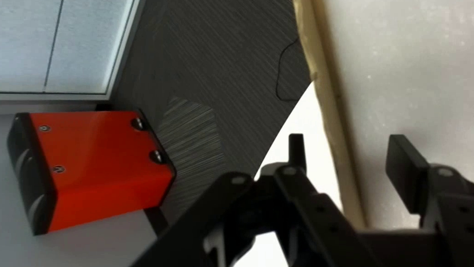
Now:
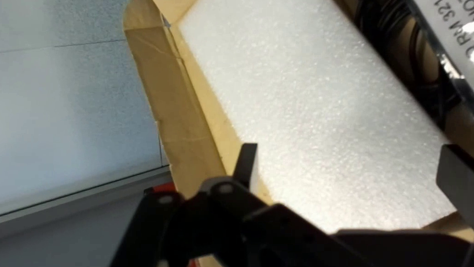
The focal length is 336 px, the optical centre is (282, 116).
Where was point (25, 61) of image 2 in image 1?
out of view
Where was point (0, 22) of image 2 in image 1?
out of view
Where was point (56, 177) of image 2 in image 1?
out of view
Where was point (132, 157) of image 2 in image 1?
[7, 70]
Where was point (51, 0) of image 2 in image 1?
out of view
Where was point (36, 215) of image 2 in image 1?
out of view
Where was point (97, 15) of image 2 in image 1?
out of view
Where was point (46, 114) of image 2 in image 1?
out of view
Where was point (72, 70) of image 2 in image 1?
out of view
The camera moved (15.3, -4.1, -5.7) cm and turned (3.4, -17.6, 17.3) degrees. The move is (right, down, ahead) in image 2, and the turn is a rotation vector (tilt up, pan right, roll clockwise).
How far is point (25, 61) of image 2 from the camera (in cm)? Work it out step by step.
In image 1: out of view, so can't triangulate
Depth ~ 178.0 cm
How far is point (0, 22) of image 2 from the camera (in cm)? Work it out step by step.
In image 1: out of view, so can't triangulate
Depth ~ 162.5 cm
